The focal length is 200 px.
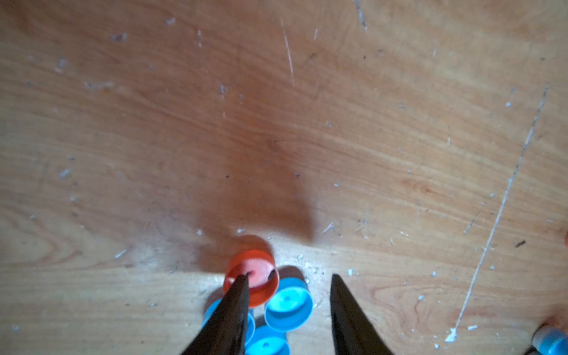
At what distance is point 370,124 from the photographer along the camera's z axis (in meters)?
0.099

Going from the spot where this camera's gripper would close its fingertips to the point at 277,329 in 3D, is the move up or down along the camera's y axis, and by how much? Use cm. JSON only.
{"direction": "down", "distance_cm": 3.0}

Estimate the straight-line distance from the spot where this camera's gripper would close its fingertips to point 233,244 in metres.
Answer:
0.031

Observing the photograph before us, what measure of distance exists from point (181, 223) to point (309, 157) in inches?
2.57

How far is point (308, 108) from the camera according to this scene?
0.298 ft

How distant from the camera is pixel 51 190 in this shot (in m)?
0.076

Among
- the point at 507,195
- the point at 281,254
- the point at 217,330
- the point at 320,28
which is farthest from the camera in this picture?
the point at 507,195

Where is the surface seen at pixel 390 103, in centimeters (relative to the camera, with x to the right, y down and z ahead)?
(5.1, -3.2, 9.9)

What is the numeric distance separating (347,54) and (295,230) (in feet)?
0.269

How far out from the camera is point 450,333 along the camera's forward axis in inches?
6.18

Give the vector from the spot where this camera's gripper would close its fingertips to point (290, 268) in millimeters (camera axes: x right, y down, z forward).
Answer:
(2, -2, 13)

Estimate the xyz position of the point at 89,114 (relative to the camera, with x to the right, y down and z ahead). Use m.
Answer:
(-0.073, -0.020, 0.073)

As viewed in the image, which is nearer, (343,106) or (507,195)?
(343,106)

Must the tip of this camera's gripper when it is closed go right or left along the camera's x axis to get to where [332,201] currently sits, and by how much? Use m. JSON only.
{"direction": "right", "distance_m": 0.024}

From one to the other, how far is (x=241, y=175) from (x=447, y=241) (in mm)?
140

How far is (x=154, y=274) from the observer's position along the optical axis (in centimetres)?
9.2

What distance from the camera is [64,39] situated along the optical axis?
0.067 meters

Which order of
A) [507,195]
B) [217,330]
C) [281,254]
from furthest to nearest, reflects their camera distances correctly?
[507,195] > [281,254] > [217,330]

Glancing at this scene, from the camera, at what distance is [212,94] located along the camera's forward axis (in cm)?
8.0

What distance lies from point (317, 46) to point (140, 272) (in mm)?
123

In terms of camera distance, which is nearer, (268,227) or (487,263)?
(268,227)

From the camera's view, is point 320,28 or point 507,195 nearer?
point 320,28

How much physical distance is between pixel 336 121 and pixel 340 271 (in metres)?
0.080

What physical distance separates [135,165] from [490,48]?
18.1 cm

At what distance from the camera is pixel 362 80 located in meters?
0.093

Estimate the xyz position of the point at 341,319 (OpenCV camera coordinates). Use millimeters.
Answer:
(19, 49, 71)

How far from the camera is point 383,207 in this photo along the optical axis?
11.3 cm
